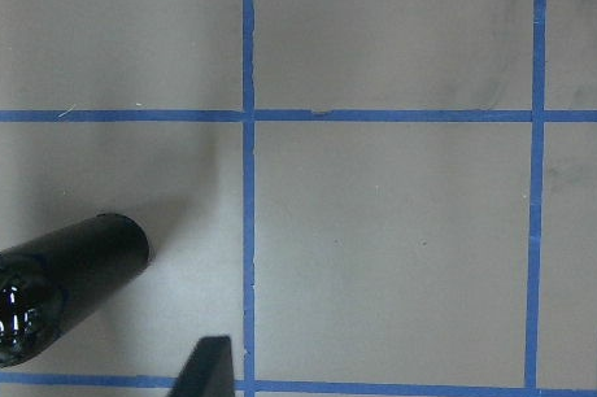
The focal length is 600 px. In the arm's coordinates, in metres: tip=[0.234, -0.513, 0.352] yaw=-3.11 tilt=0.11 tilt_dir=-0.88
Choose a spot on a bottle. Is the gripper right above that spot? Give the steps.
Bottle: at (14, 301)
Where the gripper would land: (411, 188)
Gap right in the image ≈ -0.246 m
Gap up in the image ≈ -0.048 m
Image right, in the arm's axes = (cos(yaw), sin(yaw)) = (cos(-3.11), sin(-3.11)) = (-1.000, -0.032)
Image up, in the arm's axes = (-sin(yaw), cos(yaw)) = (0.032, -1.000)
Move = gap right * image right + gap up * image up = -0.246 * (-1.000, -0.032) + (-0.048) * (0.032, -1.000) = (0.244, 0.056) m
Goal = tip + move = (0.234, -0.513) + (0.244, 0.056) = (0.478, -0.457) m
Length of the move = sqrt(0.244^2 + 0.056^2) = 0.250 m
Lined up (within 0.02 m)? 0.250 >= 0.02, so no
